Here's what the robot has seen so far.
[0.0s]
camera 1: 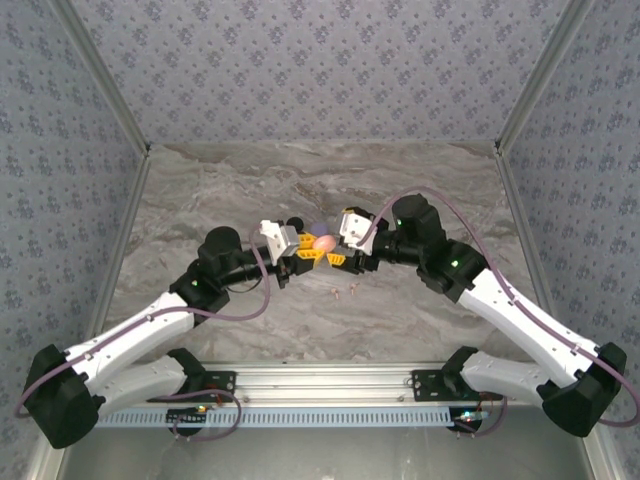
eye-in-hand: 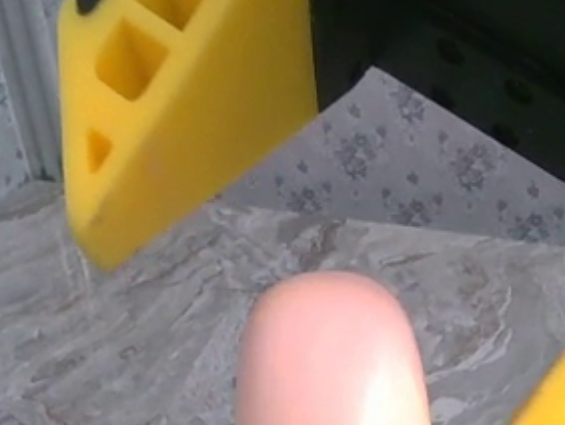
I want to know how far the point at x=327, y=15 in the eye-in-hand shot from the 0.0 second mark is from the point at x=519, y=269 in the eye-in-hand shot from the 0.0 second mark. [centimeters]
approximately 54.8 centimetres
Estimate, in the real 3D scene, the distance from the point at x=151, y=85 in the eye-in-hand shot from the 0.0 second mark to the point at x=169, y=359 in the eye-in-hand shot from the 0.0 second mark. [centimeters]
approximately 47.1 centimetres
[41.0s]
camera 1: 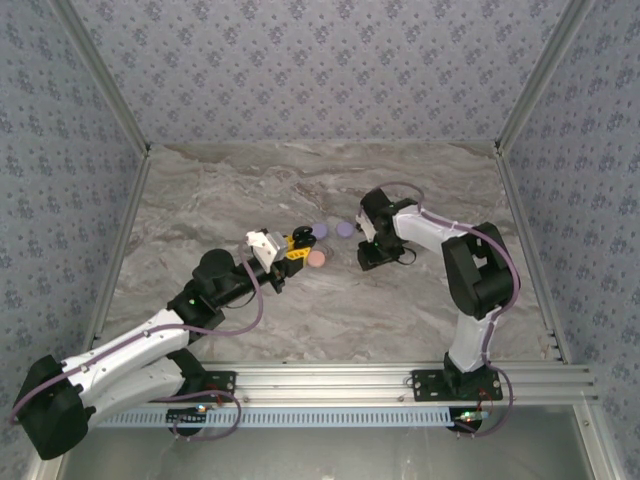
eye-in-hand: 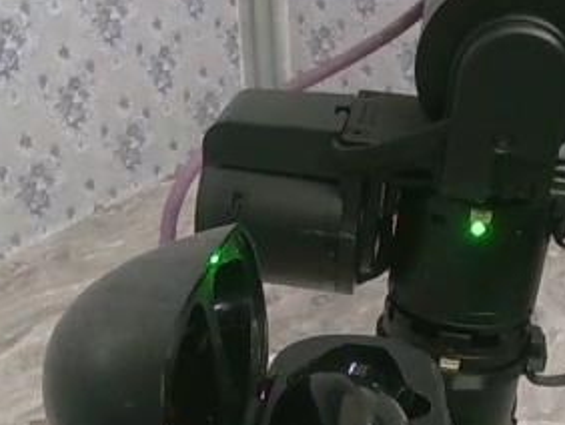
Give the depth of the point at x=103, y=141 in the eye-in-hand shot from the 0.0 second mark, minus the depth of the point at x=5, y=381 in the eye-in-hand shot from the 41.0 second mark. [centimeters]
-40.4 centimetres
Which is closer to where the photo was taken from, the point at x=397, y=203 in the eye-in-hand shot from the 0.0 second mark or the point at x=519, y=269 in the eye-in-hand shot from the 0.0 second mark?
the point at x=519, y=269 in the eye-in-hand shot from the 0.0 second mark
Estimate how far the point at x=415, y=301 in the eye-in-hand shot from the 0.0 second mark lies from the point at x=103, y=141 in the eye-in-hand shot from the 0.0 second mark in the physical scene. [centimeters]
approximately 51.3 centimetres
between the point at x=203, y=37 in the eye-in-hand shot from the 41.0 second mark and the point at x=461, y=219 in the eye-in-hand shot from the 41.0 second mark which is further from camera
the point at x=203, y=37 in the eye-in-hand shot from the 41.0 second mark
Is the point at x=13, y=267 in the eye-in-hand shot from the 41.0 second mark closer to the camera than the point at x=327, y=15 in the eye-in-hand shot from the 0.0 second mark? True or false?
false
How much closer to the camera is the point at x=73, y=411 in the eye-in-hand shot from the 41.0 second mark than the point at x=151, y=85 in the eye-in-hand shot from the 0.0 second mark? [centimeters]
5.4 centimetres
